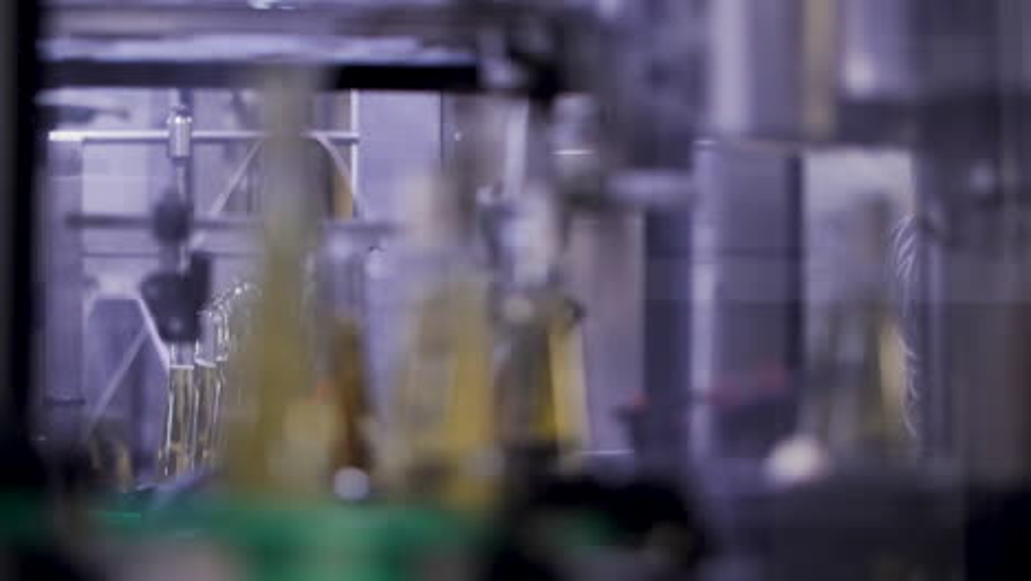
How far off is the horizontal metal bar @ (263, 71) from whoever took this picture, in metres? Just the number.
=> 4.28
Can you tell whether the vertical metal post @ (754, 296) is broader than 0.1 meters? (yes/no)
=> yes
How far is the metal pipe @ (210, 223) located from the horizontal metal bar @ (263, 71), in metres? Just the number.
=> 0.29
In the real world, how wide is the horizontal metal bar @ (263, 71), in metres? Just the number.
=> 0.04
